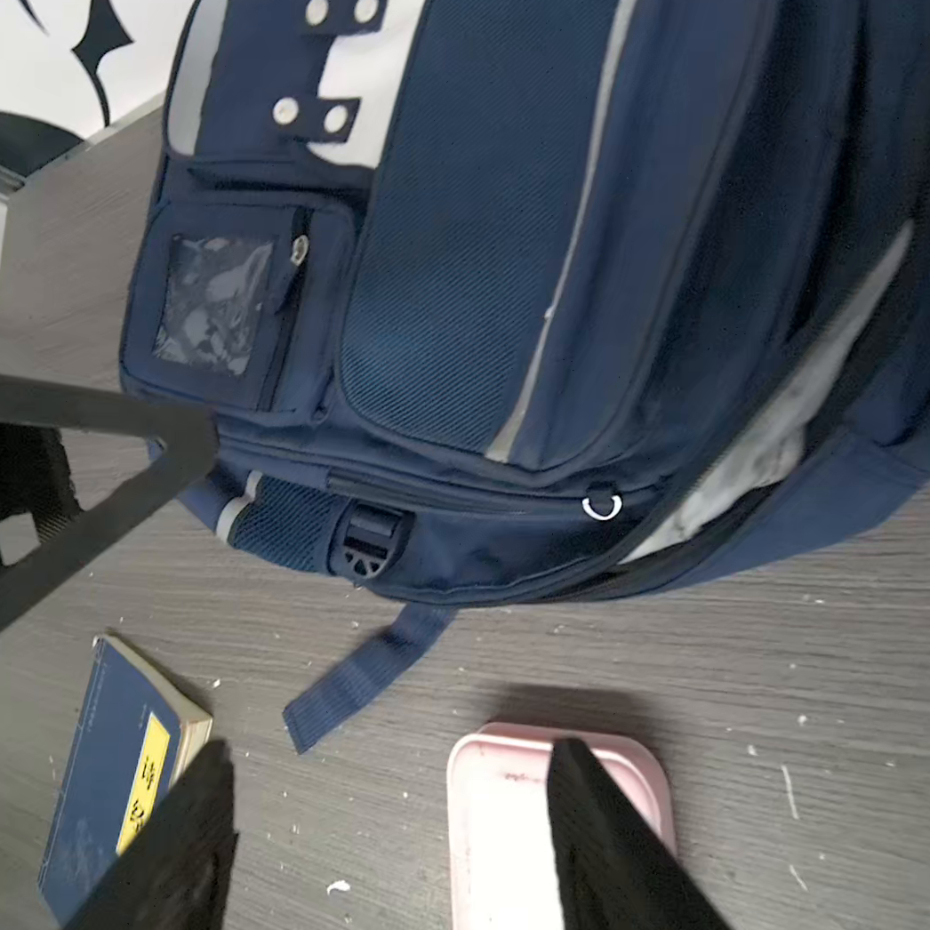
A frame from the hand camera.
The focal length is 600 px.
How far left or right of the fingertips is the blue strap? No need to be exact. Left 14 mm
Along the gripper's forward direction, how far do the fingertips have left to the blue strap? No need to be exact. 178 mm
How much further along its pointing direction must the tool tip go to reach the level of the backpack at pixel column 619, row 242? No need to be exact. 169 mm
How far is the backpack displaced sideways from the gripper fingers? No need to be exact. Right 78 mm
Camera view: the book left or right of the gripper? Left
Does the robot need to move its hand up or down, as its camera sees things, to point at the backpack? Up
